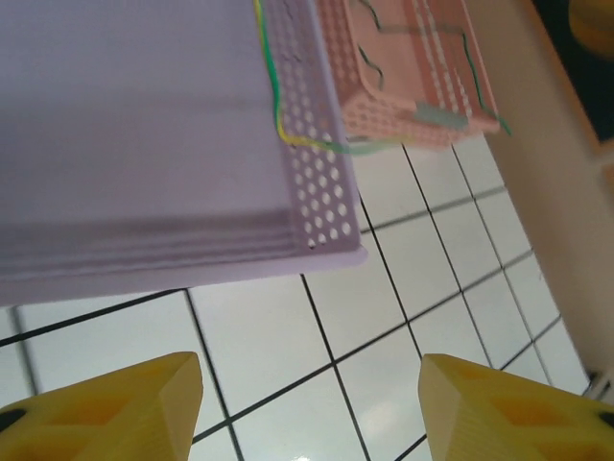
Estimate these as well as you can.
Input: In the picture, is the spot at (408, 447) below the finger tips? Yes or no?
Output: Yes.
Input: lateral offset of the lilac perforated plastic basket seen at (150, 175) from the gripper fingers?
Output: About 12.0 cm left.
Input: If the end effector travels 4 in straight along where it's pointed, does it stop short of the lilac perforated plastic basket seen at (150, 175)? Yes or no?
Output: Yes
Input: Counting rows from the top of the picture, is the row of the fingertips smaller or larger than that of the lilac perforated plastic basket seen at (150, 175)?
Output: The row number is larger for the fingertips.
